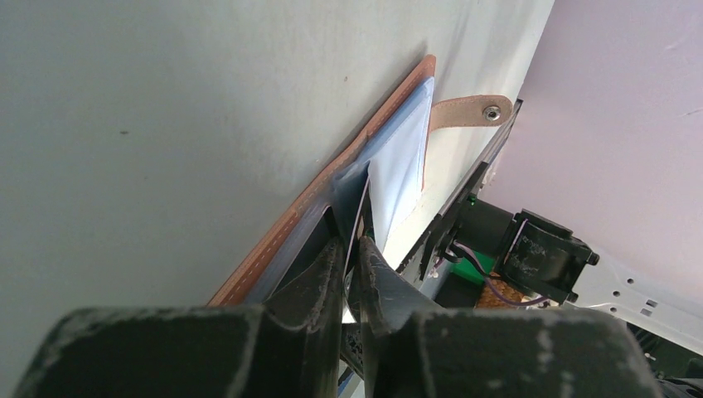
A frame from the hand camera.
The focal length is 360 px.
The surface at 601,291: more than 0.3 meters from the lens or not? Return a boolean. True
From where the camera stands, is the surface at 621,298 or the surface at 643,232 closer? The surface at 621,298
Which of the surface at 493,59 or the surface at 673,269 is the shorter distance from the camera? The surface at 493,59
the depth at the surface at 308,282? 0.093 meters
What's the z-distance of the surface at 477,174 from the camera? 0.478 meters
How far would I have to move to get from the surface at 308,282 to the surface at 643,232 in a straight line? 0.773 meters
